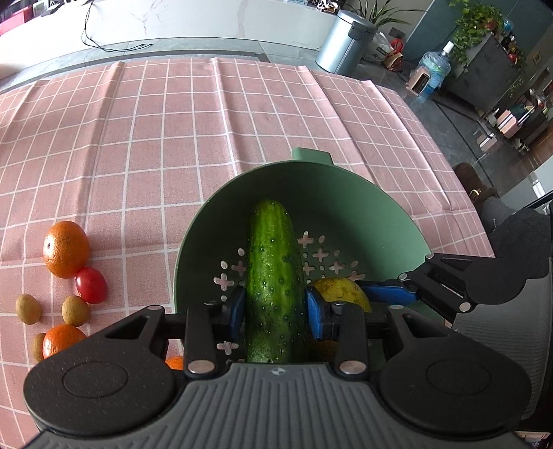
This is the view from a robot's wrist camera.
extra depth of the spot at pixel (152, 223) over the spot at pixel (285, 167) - 31 mm
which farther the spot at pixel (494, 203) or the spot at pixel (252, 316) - the spot at pixel (494, 203)
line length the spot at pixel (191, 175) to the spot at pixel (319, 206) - 131 mm
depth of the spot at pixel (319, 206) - 220 mm
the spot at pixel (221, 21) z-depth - 1090 mm
